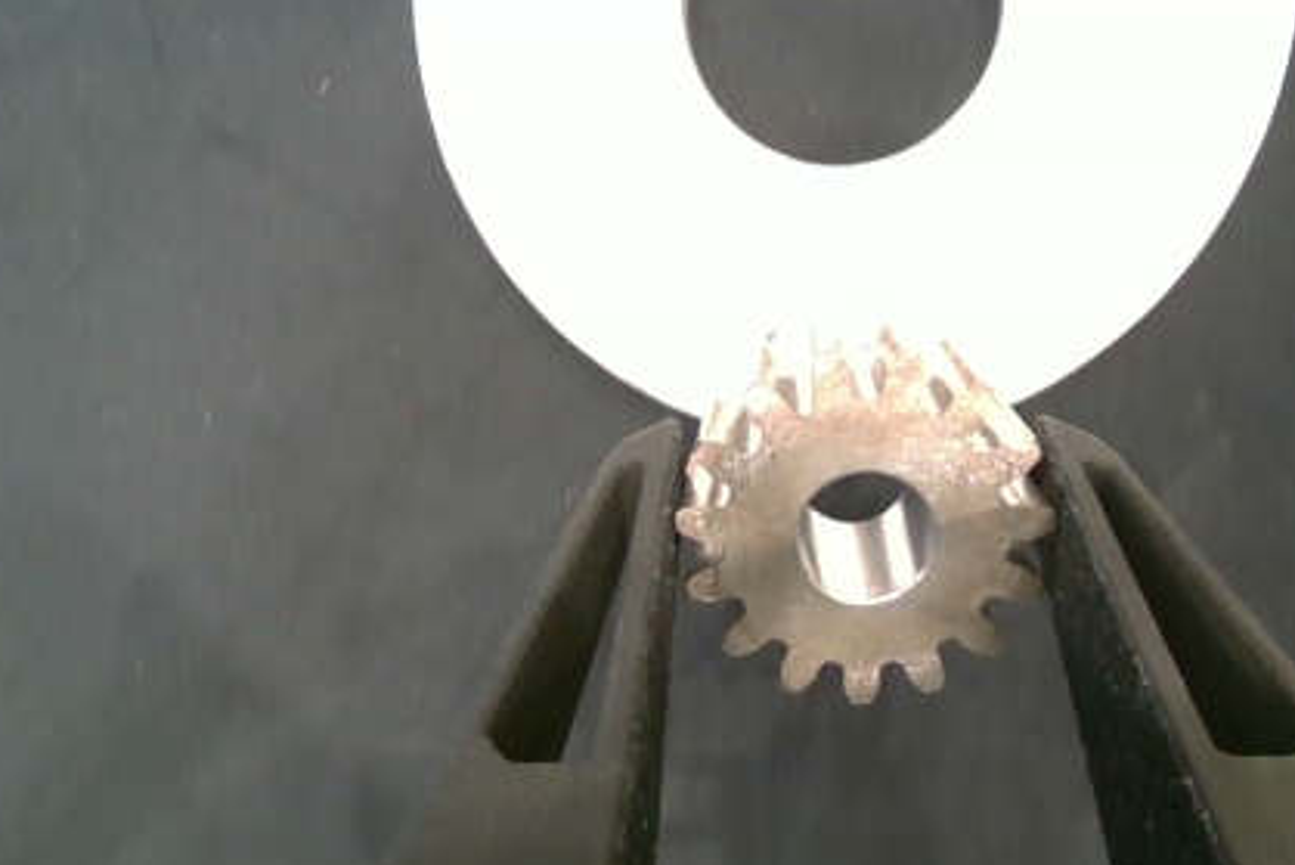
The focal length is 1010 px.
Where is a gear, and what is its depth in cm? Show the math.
Position in the image: (847, 578)
Edge pixels: (690, 483), (1015, 545)
Apparent span = √((1015 − 690)² + (545 − 483)²) = 331 px
Actual span ≈ 3.6 cm
Distance from the camera = focal length × actual span ÷ apparent span = 1010 × 3.6 ÷ 331 = 11.0 cm
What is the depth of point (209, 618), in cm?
20.2
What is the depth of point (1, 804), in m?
0.217
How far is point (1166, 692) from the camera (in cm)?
8.1
